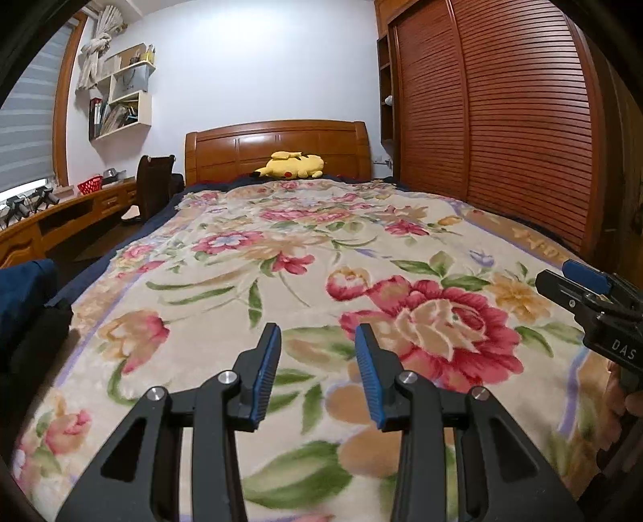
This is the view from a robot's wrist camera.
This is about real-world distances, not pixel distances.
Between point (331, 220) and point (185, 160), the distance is 58.4 inches.
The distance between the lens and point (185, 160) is 62.6 inches.
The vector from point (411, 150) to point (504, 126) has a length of 32.7 inches.
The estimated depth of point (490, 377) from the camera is 8.2 inches.
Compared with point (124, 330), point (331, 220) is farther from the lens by 21.0 inches.
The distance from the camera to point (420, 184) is 56.5 inches.
